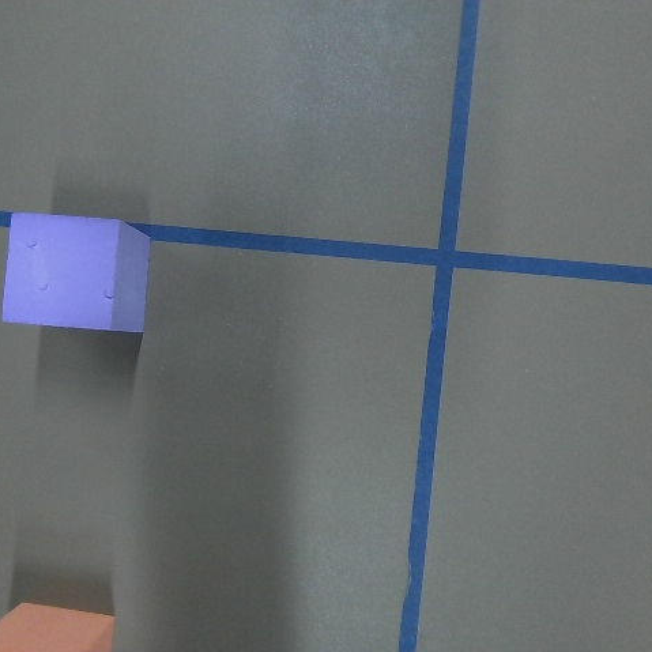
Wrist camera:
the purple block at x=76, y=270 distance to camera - 33.9 cm.
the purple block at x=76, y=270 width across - 7.8 cm.
